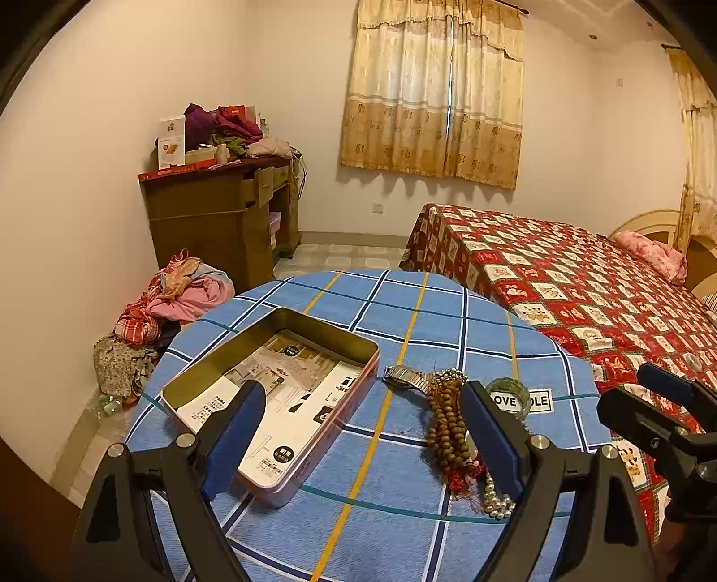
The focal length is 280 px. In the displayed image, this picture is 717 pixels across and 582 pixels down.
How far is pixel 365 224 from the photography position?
7.476 ft

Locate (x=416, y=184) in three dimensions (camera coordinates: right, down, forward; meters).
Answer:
(0.448, -1.026, 2.079)

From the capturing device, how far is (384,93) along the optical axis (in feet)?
5.29

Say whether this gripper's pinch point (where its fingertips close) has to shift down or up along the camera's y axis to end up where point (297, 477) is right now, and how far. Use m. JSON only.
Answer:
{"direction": "down", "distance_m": 0.098}

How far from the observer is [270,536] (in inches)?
5.95

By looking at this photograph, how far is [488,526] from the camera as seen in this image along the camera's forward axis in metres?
0.16

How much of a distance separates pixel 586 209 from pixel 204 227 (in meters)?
3.16

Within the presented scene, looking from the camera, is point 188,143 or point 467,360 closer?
point 467,360

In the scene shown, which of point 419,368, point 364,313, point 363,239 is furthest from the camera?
point 363,239

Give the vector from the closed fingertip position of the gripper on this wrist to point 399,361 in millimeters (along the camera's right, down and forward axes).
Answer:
(49, 32, 213)

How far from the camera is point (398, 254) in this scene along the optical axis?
2.27 meters

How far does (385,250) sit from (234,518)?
2.28 meters

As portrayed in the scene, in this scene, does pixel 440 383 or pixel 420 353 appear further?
pixel 420 353

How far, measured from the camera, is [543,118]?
1.58 meters

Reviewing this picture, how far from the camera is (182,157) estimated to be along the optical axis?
0.95 metres

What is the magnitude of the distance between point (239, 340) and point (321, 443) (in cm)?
15.7

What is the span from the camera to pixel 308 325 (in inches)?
13.56

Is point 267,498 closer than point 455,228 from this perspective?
Yes

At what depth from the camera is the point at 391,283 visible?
502mm

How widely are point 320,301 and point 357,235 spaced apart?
198.0 centimetres

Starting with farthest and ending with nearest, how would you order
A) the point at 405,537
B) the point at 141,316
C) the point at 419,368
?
the point at 141,316 → the point at 419,368 → the point at 405,537

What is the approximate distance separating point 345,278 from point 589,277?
0.82m

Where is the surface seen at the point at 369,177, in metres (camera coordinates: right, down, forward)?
(0.067, -1.059, 2.056)

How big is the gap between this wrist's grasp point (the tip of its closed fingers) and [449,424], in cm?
14.6

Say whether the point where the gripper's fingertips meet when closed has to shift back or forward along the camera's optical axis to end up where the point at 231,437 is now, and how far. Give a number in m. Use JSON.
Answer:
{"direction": "back", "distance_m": 0.054}

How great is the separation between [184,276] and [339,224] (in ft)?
4.95

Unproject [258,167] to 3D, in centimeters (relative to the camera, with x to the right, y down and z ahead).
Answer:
(-45.9, -63.1, 105.6)
